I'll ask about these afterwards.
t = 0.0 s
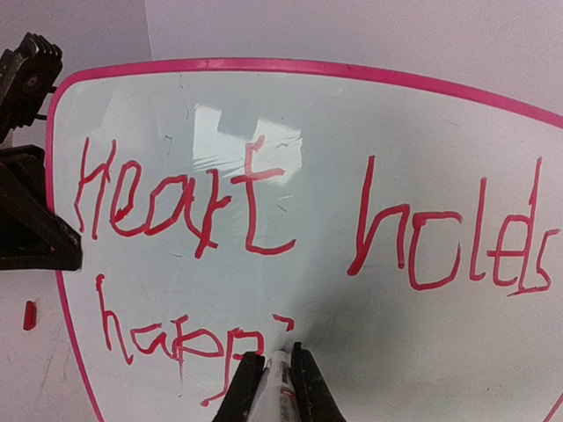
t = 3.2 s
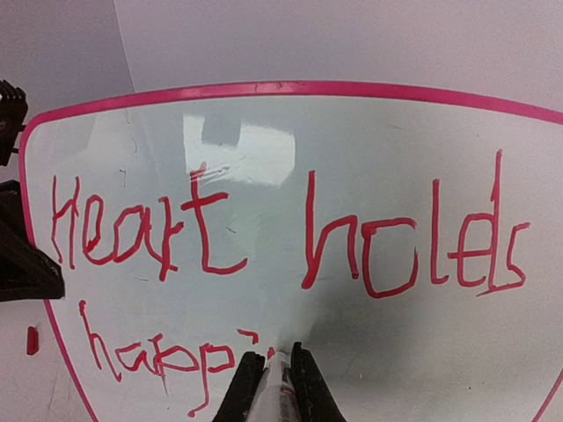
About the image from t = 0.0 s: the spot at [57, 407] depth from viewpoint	21.2 cm.
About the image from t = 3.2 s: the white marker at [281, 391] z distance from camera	7.1 cm.
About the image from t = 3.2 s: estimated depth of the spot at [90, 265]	14.2 cm.
